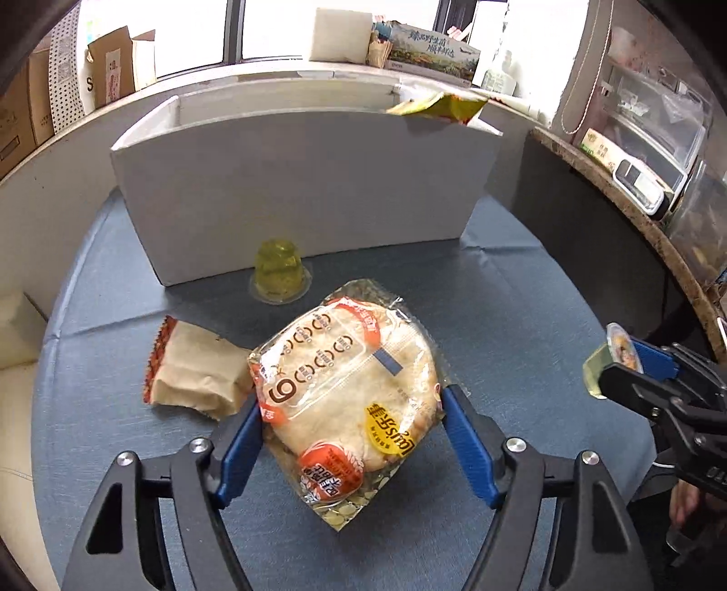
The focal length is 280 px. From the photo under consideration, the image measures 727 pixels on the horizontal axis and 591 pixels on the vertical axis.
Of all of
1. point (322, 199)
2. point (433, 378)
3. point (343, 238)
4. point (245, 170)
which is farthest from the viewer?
point (343, 238)

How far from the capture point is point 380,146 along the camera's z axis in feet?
0.525

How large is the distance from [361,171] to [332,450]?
0.549 ft

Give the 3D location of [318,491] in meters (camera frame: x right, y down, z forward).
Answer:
(-0.015, 0.063, 0.085)

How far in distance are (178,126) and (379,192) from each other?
0.262 m

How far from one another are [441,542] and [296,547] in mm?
79

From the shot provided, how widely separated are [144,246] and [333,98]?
28.3 cm

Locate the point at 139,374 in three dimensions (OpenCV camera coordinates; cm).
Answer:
(-14.7, 4.0, 14.2)

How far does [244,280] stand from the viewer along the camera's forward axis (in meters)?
0.200

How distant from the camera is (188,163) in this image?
0.400 ft

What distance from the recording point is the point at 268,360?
0.107 m

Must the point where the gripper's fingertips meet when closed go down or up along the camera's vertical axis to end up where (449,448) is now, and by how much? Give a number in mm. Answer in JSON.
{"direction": "down", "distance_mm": 45}

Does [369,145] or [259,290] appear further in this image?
[259,290]

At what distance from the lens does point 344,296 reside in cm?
13.0

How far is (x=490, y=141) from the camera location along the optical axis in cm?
17.8

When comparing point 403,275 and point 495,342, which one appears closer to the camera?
point 495,342

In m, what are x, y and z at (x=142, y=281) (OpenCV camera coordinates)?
(-0.185, -0.029, 0.185)

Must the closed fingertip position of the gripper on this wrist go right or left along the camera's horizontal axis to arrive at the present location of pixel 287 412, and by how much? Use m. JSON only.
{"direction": "left", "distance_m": 0.026}

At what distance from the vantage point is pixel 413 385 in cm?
10.7

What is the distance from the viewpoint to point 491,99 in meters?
0.495

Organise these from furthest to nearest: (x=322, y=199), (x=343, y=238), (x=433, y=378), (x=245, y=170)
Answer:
(x=343, y=238)
(x=322, y=199)
(x=245, y=170)
(x=433, y=378)

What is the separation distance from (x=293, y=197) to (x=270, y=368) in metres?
0.121

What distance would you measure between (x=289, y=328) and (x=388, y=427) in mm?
57

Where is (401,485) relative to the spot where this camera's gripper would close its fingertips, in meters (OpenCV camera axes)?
(0.024, 0.059, 0.002)

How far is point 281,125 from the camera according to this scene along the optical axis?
127mm

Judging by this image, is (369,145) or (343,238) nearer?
(369,145)

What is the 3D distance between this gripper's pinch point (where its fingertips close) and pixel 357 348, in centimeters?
2.9
